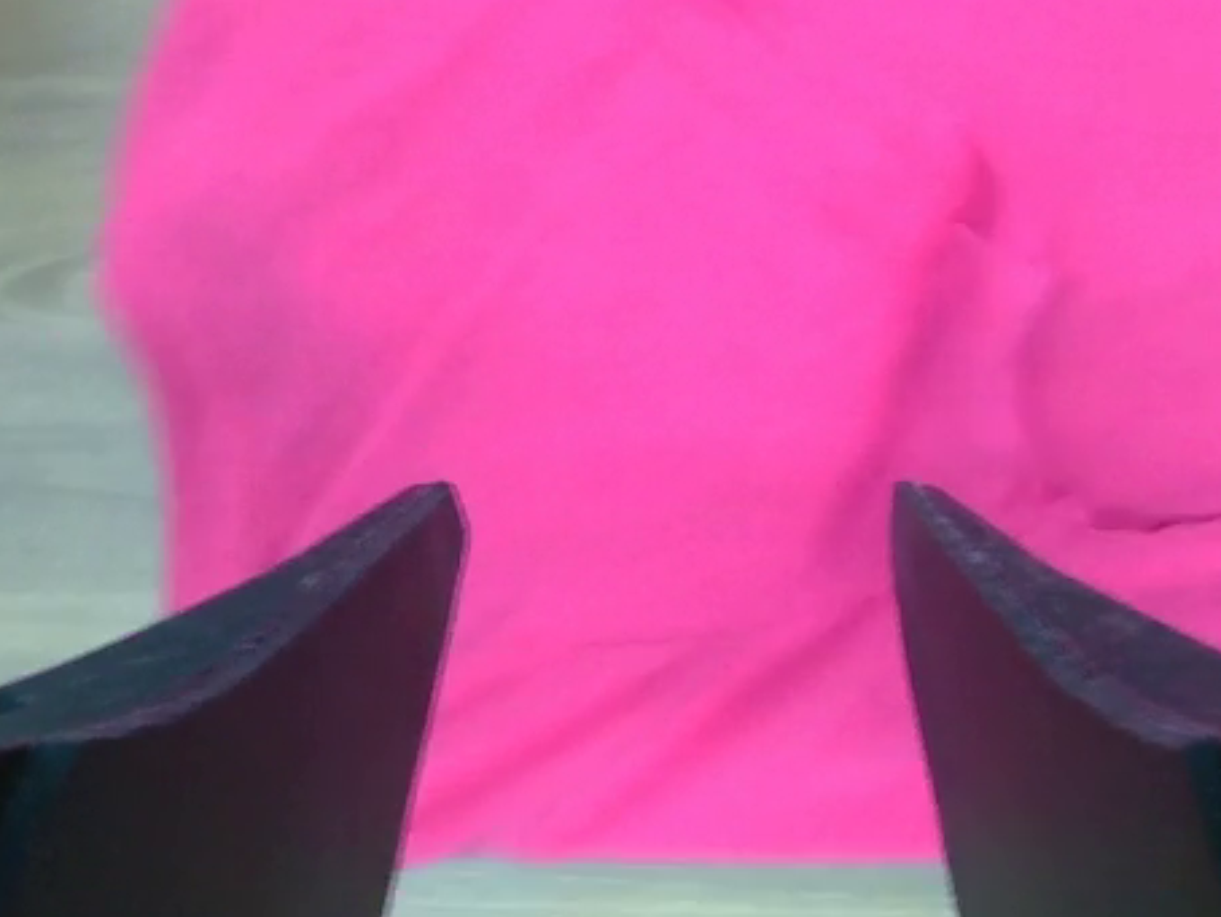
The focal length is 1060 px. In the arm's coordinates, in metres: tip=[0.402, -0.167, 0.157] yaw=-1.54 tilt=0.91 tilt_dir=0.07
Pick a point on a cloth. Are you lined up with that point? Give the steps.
Cloth: at (673, 143)
Going straight down, the gripper lands at: (718, 457)
Error right in the image ≈ -0.011 m
Error up in the image ≈ 0.085 m
Image right, in the arm's axes = (cos(yaw), sin(yaw)) = (cos(-1.54), sin(-1.54)) = (0.031, -1.000)
Image up, in the arm's axes = (-sin(yaw), cos(yaw)) = (1.000, 0.031)
Move = error right · image right + error up · image up = -0.011 · (0.031, -1.000) + 0.085 · (1.000, 0.031) = (0.085, 0.014) m
New position = tip + move = (0.402, -0.167) + (0.085, 0.014) = (0.487, -0.153) m
Distance to move = √(0.085² + 0.014²) = 0.086 m
Lined up (within 0.02 m)? 0.086 ≥ 0.02, so no
